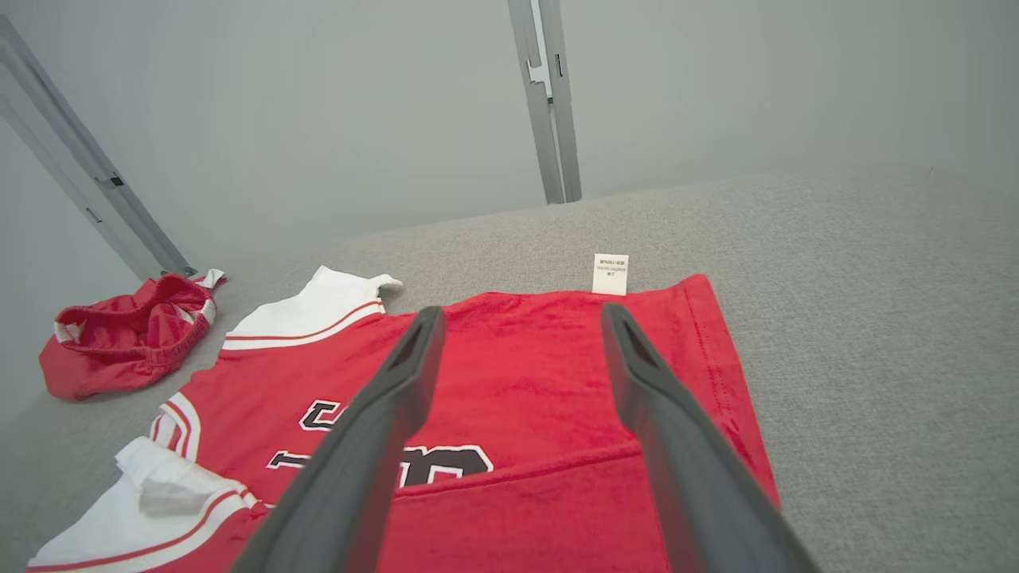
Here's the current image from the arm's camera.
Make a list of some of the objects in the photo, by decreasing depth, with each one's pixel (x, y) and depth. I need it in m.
- red cloth bag: [124, 342], 0.405 m
- red jersey: [522, 458], 0.219 m

